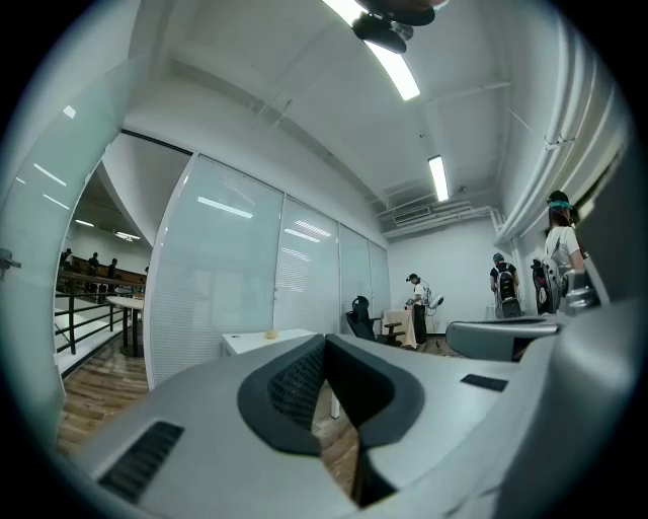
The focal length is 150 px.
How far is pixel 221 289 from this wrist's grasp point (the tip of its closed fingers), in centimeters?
137.1

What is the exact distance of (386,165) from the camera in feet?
8.310

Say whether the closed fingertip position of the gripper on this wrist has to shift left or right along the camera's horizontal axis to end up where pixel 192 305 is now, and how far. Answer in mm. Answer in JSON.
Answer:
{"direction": "left", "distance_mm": 1017}

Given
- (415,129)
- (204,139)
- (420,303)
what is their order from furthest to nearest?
(420,303), (415,129), (204,139)

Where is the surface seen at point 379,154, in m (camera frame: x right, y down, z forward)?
(1.020, -1.779, 2.306)

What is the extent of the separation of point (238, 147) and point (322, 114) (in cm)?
124.4

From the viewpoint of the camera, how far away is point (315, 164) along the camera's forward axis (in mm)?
2411

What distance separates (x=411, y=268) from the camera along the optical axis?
3.669 meters

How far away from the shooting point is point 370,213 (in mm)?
3681

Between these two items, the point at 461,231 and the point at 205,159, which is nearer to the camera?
the point at 205,159

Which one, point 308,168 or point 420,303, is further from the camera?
point 420,303

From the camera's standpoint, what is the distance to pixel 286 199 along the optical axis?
183.9cm

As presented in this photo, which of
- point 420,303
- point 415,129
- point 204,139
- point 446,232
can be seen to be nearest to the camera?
point 204,139

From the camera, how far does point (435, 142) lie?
1.755 metres

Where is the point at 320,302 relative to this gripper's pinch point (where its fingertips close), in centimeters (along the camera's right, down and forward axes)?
(-2.0, 57.2, 184.3)

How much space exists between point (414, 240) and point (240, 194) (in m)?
4.172

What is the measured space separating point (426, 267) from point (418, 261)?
0.268m

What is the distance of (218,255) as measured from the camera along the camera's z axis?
117.6 cm

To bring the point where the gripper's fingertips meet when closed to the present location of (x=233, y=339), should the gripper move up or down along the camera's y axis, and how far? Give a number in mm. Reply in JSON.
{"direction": "down", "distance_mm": 572}

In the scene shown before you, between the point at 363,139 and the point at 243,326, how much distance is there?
117.75 inches

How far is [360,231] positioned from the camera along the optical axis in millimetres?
3108

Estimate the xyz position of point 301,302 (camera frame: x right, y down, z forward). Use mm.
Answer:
(-237, 557, 1735)

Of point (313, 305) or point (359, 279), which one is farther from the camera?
point (359, 279)

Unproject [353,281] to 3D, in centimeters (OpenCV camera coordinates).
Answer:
(56.8, 45.5, 259.8)

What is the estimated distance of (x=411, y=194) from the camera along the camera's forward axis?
3223mm

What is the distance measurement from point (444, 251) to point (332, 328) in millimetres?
3352

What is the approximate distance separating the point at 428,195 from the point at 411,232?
4.275 ft
